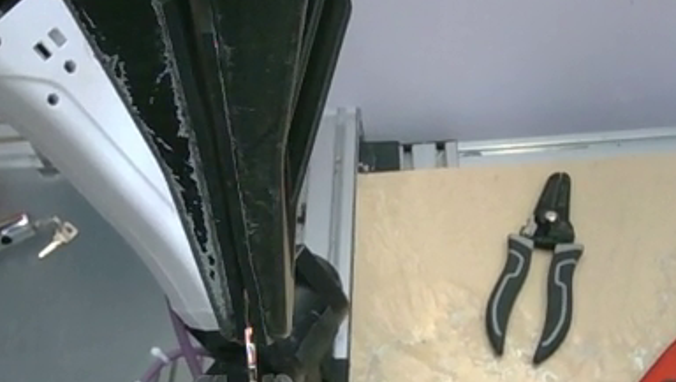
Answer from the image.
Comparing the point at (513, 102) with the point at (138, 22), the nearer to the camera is the point at (138, 22).
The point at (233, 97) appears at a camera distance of 4.8 inches.
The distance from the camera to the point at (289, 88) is 4.9 inches.
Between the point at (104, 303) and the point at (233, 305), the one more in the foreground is the point at (233, 305).
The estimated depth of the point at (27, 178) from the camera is 28.8 inches.
